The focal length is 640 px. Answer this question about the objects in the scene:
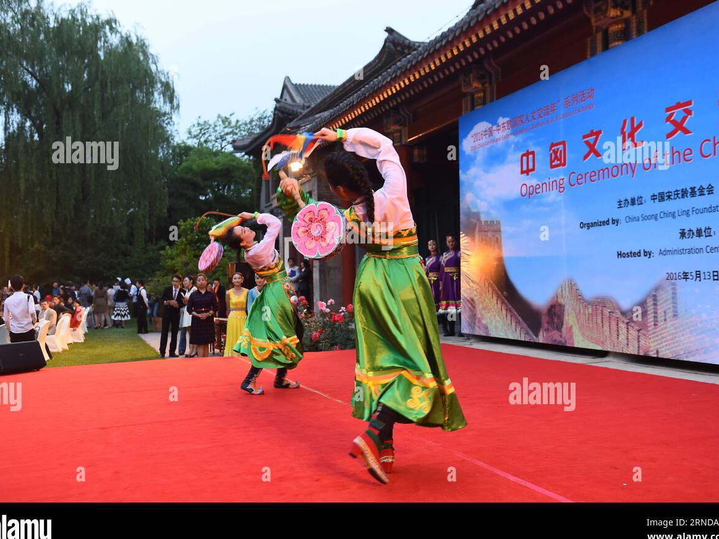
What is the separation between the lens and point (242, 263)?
10.1 meters

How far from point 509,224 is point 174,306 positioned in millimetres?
5852

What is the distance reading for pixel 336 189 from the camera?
3486 mm

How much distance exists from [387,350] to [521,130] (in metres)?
6.25

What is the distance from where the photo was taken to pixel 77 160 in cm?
1708

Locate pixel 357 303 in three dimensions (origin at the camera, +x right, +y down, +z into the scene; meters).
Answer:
(-0.01, 0.18, 3.33)

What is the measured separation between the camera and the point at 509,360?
7.69 metres

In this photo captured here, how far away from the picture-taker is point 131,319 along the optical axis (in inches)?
923

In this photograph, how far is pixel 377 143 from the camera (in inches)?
133

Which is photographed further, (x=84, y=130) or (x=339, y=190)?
(x=84, y=130)

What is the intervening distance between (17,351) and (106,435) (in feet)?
14.3

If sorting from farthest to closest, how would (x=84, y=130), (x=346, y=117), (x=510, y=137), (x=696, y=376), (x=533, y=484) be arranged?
(x=84, y=130) > (x=346, y=117) > (x=510, y=137) > (x=696, y=376) > (x=533, y=484)

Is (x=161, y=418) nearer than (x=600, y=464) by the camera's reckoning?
No

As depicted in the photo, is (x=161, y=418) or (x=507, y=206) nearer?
(x=161, y=418)

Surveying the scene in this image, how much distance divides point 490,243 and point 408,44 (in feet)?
25.2

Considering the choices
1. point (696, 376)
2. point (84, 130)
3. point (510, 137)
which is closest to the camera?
point (696, 376)

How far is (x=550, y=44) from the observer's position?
8243mm

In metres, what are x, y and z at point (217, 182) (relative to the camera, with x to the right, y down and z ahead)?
(-6.63, -4.10, 29.92)

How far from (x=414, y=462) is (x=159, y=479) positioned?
1.30 m

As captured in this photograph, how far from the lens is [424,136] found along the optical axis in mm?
11756

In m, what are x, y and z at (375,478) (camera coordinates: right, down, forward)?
(0.08, 0.98, 3.00)

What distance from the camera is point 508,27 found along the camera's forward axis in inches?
307
